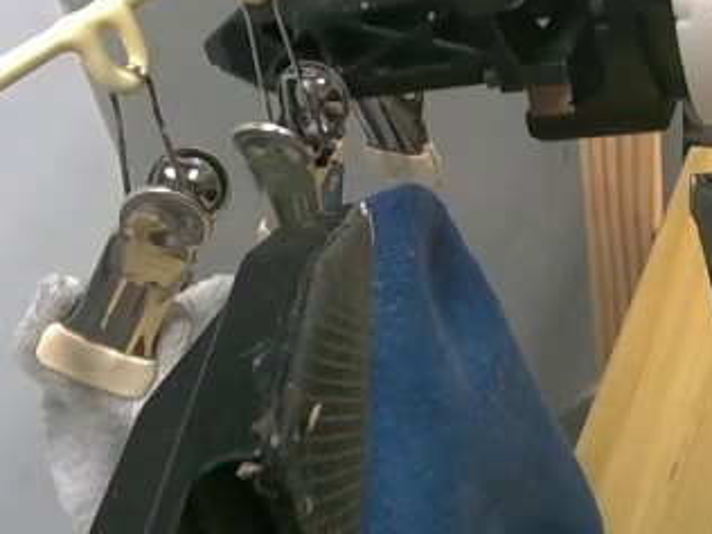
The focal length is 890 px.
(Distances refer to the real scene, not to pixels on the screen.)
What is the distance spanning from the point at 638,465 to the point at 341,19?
280mm

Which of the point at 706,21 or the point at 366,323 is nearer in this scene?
the point at 366,323

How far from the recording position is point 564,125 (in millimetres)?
169

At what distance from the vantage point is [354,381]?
0.090 m

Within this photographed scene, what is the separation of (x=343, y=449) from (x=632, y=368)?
0.368m

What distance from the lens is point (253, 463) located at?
0.067 m

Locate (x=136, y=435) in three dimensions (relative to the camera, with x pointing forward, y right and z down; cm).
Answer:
(7.3, -1.7, 1.3)

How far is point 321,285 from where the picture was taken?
81 millimetres

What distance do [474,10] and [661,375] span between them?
12.32 inches

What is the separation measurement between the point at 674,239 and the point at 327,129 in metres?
0.371

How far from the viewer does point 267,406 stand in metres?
0.069

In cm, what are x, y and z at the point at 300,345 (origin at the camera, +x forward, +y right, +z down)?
(7.4, -0.4, 0.6)

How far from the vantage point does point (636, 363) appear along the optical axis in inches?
16.76

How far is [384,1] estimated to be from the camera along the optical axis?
165 millimetres

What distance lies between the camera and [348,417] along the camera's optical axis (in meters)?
0.085

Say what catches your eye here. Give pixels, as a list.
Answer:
- soft blue ankle sock (445, 399)
